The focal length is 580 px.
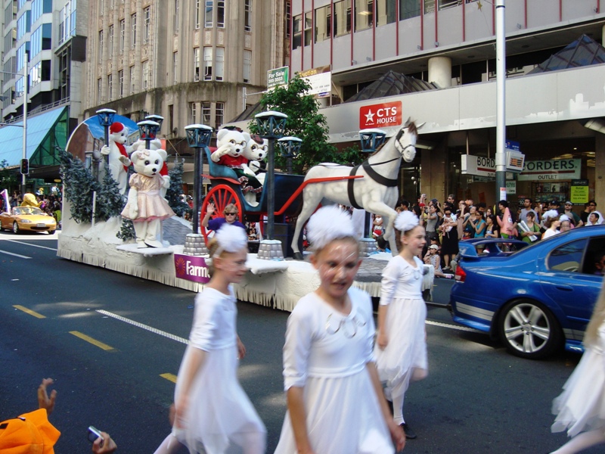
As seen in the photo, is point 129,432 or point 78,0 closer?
point 129,432

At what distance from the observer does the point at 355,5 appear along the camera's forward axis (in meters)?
25.6

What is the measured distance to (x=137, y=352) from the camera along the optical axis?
6629 millimetres

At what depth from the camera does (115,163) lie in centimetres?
1477

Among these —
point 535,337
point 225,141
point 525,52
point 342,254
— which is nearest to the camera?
point 342,254

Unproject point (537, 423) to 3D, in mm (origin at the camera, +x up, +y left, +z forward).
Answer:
(-1569, -1877, 4641)

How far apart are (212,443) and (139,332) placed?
15.7 ft

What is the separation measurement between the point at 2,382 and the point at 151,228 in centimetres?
633

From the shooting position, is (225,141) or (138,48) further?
(138,48)

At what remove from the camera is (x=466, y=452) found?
13.6 feet

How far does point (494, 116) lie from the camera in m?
18.4

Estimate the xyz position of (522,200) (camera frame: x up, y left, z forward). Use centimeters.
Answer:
(91, -765, 2022)

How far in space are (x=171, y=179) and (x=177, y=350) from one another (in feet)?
30.9

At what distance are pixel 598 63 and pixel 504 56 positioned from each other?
3899 mm

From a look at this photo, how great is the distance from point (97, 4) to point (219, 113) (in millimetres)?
17768

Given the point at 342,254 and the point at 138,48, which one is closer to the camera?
the point at 342,254

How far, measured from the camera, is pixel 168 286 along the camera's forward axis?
37.8ft

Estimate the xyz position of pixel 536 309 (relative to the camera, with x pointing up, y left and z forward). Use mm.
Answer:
(-906, -2560, 6348)

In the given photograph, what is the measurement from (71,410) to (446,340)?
4.52 metres

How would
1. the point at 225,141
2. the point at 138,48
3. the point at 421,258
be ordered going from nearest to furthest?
the point at 225,141 → the point at 421,258 → the point at 138,48

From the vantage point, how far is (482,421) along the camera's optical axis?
469 centimetres

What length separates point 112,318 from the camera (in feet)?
27.6

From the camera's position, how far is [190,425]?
312cm
